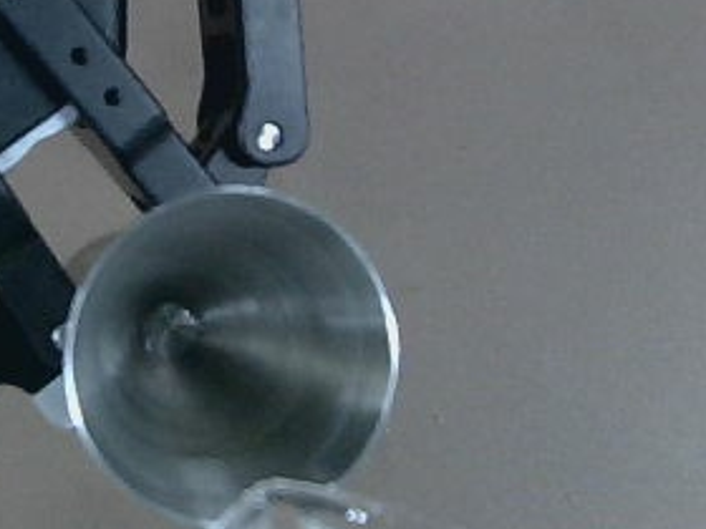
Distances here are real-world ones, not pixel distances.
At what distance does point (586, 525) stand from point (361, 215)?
12.8cm

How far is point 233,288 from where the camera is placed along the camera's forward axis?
0.629ft

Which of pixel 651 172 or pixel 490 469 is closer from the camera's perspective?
pixel 490 469

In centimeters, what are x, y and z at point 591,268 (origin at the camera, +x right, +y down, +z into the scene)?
(8.4, 0.1, 42.7)

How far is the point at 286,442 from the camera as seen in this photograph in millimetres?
175

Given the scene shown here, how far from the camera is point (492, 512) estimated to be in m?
0.405

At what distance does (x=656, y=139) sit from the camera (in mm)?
440

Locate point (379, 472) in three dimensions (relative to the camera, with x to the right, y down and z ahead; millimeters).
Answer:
(8, 69, 398)

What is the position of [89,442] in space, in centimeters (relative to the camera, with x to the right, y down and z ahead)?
(-3.4, 2.3, 15.1)

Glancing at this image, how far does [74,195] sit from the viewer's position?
1.271 feet

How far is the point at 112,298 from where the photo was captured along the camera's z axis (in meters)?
0.173

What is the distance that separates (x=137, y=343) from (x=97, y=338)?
0.032m

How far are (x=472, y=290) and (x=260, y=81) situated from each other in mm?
225

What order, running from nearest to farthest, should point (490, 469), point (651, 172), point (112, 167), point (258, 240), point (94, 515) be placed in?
point (258, 240), point (112, 167), point (94, 515), point (490, 469), point (651, 172)

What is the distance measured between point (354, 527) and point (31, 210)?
14.8 cm

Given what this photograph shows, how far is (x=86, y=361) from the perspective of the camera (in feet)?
0.529

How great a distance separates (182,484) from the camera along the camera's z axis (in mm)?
165

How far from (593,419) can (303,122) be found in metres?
0.244

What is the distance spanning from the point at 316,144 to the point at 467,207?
0.191 ft

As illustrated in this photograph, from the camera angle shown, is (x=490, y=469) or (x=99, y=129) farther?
(x=490, y=469)

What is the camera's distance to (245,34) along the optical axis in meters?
0.199

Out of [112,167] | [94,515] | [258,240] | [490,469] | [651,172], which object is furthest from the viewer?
[651,172]
